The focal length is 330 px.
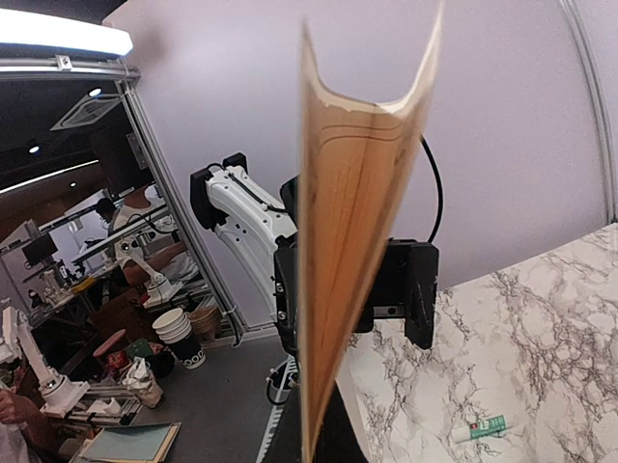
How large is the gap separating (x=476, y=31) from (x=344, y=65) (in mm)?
297

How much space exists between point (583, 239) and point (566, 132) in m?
0.247

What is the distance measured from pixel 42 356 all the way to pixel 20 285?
2.757m

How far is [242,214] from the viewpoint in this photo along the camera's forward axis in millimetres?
454

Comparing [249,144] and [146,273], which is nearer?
[249,144]

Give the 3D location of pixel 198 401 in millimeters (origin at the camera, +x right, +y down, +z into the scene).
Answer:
(-221, 372, 629)

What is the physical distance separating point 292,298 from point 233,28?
0.633 m

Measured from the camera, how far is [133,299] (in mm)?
2751

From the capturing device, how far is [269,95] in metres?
0.658

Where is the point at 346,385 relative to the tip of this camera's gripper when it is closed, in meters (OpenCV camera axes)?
(0.078, 0.220, 0.439)

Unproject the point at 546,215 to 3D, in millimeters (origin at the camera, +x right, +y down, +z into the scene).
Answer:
(577, -32, 636)

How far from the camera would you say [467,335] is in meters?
0.515

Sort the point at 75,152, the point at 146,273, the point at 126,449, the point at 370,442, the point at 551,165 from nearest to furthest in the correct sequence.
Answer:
the point at 370,442 < the point at 126,449 < the point at 551,165 < the point at 146,273 < the point at 75,152

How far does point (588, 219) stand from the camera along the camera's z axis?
0.615 meters

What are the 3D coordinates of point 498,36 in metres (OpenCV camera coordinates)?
(0.417, -0.406, 0.532)

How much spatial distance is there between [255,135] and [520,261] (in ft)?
2.124

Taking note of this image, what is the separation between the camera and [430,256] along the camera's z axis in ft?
0.687

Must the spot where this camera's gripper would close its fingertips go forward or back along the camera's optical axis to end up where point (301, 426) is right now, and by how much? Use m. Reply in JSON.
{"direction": "back", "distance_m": 0.026}

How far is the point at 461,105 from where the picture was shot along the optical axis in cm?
60.0

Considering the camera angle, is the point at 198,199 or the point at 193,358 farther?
the point at 193,358

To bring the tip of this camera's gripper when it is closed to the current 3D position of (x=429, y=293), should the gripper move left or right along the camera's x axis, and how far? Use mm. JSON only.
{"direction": "right", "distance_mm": 74}

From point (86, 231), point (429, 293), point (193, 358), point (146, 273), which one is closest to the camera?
point (429, 293)

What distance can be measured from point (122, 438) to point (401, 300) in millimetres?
676

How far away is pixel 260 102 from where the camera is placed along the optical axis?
66.6cm

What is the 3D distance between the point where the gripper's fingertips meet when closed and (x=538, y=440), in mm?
396

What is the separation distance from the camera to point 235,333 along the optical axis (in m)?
0.828

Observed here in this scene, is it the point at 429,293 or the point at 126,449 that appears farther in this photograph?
the point at 126,449
